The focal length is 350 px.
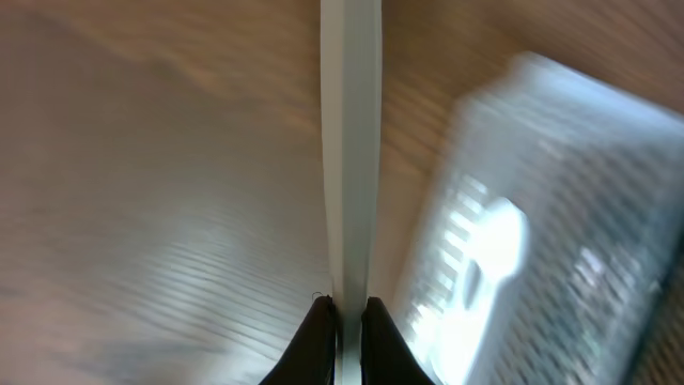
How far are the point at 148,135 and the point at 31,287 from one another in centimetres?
13.4

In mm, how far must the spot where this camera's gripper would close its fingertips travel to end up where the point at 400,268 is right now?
204

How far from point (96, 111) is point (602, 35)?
40.9 centimetres

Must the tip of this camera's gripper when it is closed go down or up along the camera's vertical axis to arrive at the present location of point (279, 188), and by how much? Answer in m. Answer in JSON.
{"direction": "up", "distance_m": 0.037}

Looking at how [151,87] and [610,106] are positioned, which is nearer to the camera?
[151,87]

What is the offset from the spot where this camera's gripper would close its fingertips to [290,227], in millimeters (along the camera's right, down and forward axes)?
(-41, -7, 175)

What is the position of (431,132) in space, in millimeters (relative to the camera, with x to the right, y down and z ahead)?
(70, -49, 282)

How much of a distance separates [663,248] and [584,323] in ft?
0.331

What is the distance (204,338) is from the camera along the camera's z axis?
0.268 meters

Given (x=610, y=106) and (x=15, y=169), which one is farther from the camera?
(x=610, y=106)

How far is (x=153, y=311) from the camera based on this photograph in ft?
0.849

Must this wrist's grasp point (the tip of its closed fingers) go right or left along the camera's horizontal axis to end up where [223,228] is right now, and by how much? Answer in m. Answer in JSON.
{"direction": "left", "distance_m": 0.090}

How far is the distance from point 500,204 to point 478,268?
0.059 meters

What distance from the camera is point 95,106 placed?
0.235 m

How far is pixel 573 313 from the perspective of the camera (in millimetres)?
330

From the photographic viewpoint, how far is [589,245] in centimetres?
32.2

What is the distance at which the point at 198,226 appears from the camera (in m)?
0.257

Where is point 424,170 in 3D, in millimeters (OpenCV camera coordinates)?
(66, -18, 285)

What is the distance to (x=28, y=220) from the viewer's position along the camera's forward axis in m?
0.236

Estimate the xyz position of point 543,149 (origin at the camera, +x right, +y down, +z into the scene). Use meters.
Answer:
(0.173, -0.038, 0.301)

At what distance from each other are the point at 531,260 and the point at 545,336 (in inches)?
3.12

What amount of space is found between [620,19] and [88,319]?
49.7cm

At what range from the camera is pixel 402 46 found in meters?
0.269

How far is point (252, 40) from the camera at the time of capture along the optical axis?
248 mm

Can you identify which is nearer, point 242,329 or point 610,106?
point 242,329
